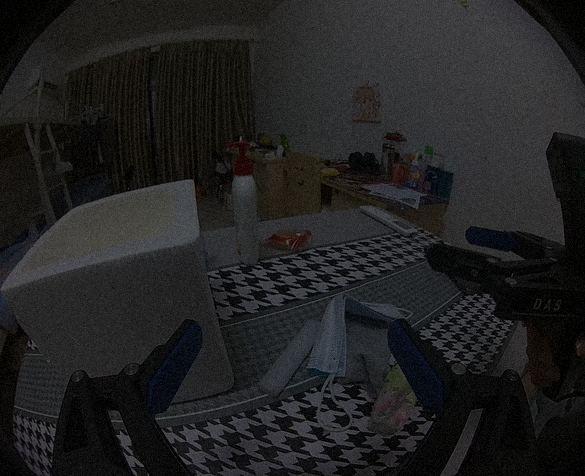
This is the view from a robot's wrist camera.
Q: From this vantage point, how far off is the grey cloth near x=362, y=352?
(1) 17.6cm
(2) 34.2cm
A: (1) 17.6cm
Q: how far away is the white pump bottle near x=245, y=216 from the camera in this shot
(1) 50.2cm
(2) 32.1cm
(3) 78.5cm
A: (2) 32.1cm
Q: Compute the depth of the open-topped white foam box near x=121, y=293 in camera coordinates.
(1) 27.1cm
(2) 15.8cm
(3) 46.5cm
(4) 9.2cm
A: (4) 9.2cm
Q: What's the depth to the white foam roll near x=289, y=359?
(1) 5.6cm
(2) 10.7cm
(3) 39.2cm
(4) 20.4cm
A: (4) 20.4cm
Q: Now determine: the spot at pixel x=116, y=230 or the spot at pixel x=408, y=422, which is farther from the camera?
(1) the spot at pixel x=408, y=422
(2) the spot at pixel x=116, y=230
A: (2) the spot at pixel x=116, y=230
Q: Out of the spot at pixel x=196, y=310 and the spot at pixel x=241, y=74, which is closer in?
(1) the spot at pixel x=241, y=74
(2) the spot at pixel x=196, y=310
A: (2) the spot at pixel x=196, y=310
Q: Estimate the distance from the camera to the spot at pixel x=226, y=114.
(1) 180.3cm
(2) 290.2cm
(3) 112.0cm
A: (2) 290.2cm
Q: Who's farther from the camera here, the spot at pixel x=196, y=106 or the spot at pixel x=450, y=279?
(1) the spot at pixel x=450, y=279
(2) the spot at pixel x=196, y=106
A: (2) the spot at pixel x=196, y=106
